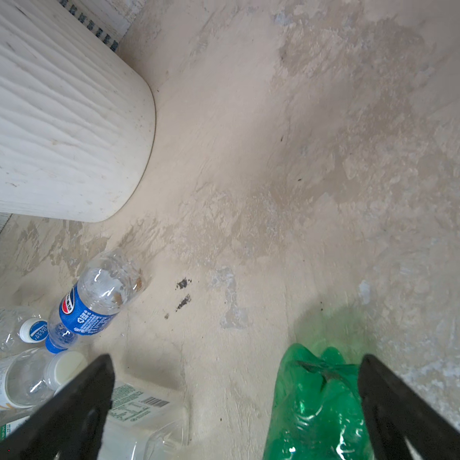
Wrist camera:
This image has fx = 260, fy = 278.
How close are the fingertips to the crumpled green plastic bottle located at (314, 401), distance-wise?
about 85 mm
